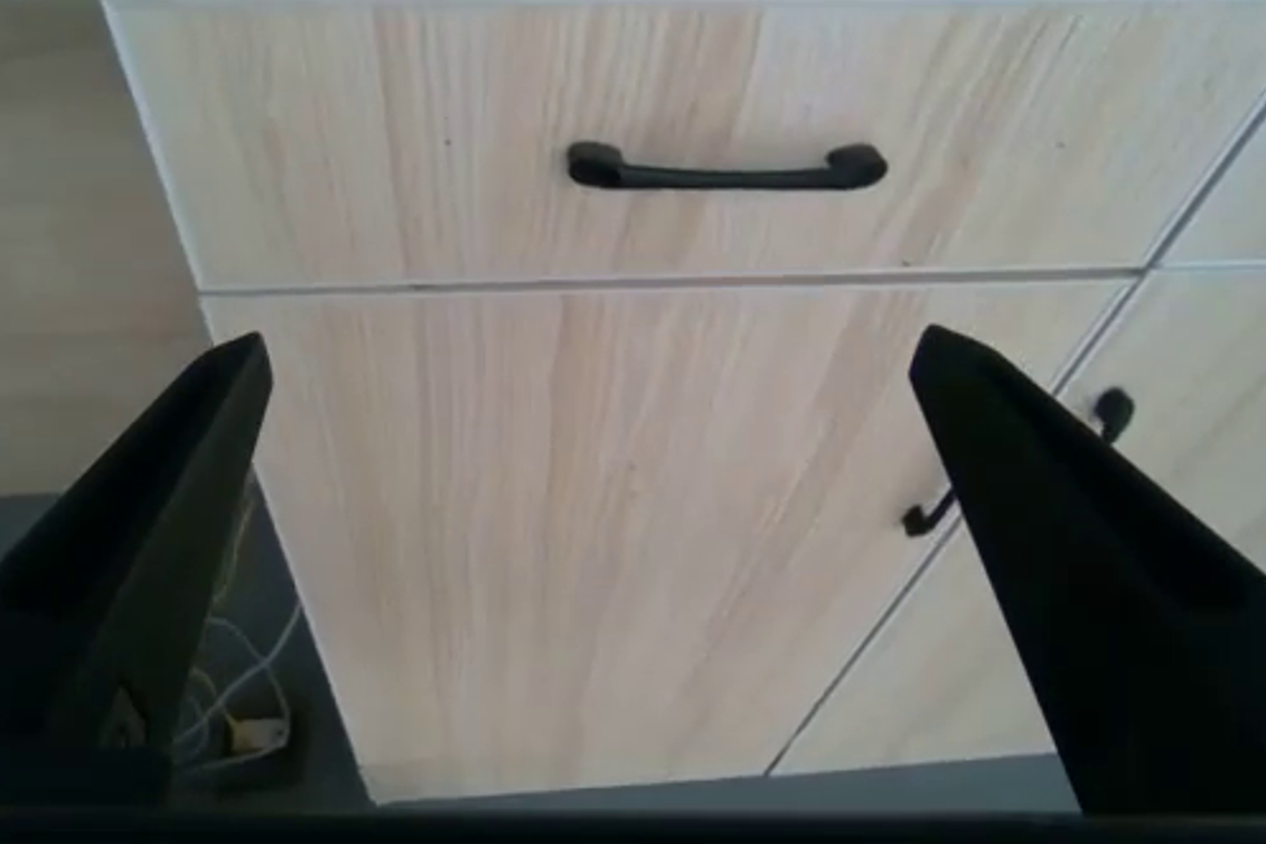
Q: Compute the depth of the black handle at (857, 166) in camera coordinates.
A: Estimated at 0.343 metres.
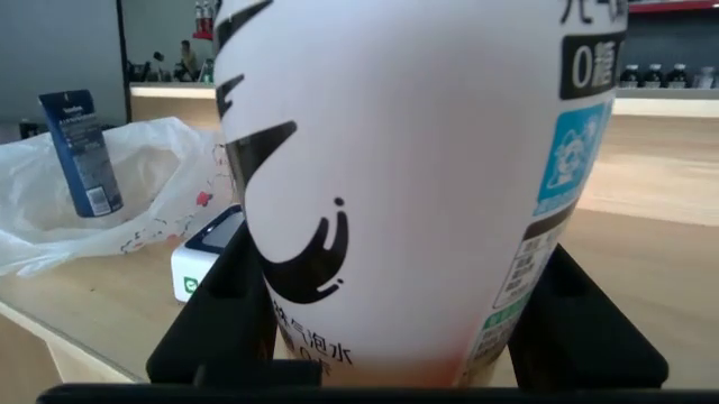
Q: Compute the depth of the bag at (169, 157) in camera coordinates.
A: Estimated at 0.641 metres.
